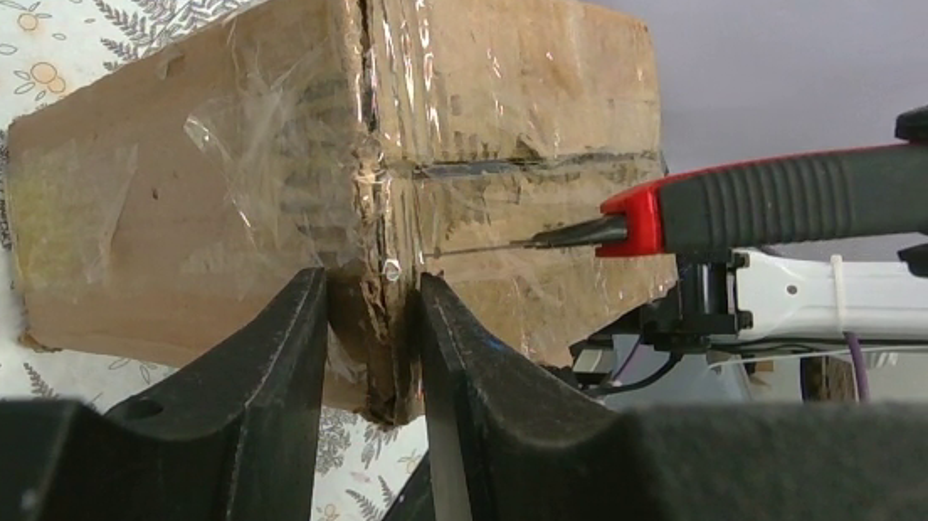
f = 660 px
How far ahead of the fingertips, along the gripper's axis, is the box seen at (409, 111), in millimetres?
28 mm

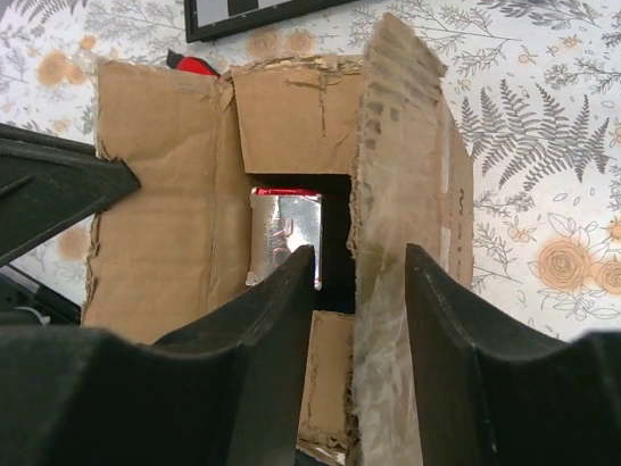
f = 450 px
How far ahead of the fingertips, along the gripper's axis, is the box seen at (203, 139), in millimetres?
70 mm

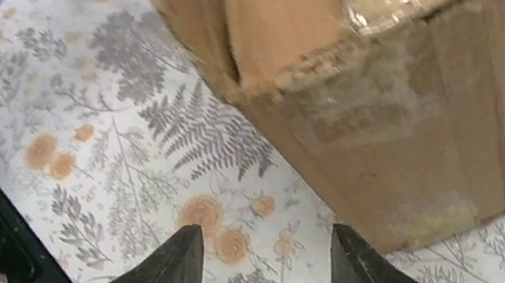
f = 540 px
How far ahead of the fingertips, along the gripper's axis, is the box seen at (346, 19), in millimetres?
77 mm

